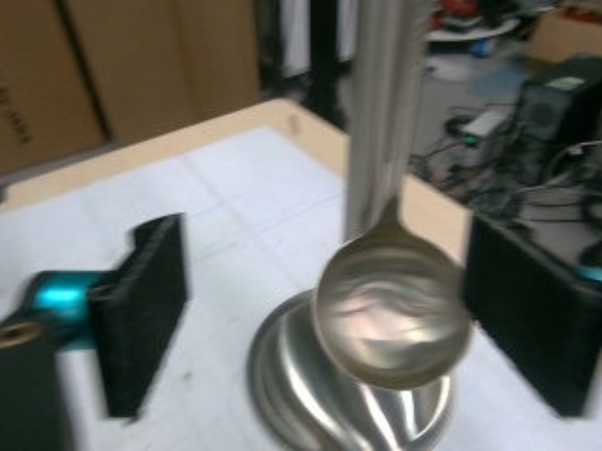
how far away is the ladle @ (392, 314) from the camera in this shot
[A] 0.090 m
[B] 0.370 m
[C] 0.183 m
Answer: [C] 0.183 m
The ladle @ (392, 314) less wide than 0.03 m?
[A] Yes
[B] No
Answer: [B] No
